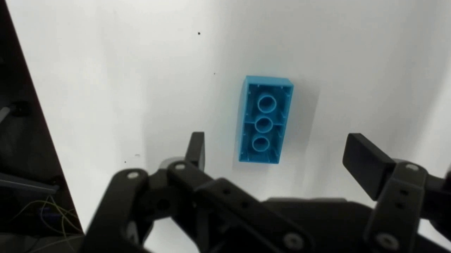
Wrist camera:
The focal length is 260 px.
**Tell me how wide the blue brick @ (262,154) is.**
Around 3.4 centimetres, I'd say.

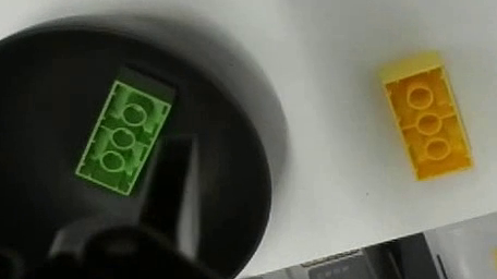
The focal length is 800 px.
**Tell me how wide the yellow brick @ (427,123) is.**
Around 3.3 centimetres, I'd say.

